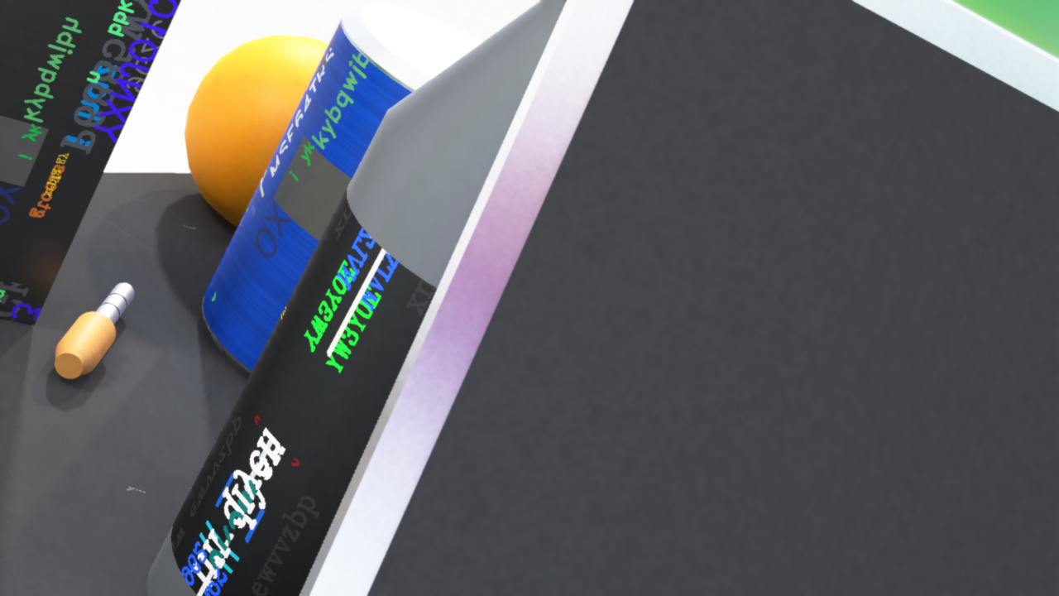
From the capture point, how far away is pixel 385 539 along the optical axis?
0.281 meters

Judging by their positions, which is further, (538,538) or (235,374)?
(235,374)

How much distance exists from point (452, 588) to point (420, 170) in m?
0.090

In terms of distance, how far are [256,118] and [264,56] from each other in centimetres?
2.5

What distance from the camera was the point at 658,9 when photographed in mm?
285

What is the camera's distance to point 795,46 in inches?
11.46

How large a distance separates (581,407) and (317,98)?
21.8cm

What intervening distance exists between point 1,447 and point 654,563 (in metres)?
0.193

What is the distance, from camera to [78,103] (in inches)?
16.99

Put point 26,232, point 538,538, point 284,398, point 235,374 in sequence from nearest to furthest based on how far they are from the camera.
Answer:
1. point 538,538
2. point 284,398
3. point 26,232
4. point 235,374

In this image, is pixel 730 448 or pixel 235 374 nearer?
pixel 730 448

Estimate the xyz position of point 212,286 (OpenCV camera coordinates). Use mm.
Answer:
(-98, -3, 510)

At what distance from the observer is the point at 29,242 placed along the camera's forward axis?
44.9 cm

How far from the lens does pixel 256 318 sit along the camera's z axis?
19.29 inches

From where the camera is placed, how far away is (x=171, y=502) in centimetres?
42.5

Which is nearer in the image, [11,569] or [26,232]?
[11,569]

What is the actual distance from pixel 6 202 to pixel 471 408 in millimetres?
208

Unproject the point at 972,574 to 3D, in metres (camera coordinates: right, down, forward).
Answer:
(0.082, 0.051, 0.307)

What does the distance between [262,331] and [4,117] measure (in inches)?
4.01

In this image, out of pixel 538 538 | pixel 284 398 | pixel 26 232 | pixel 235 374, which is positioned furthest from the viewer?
pixel 235 374

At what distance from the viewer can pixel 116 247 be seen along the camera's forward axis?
20.81 inches

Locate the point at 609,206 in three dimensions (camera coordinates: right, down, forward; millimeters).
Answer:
(14, -16, 285)

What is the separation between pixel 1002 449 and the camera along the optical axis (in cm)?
30.7
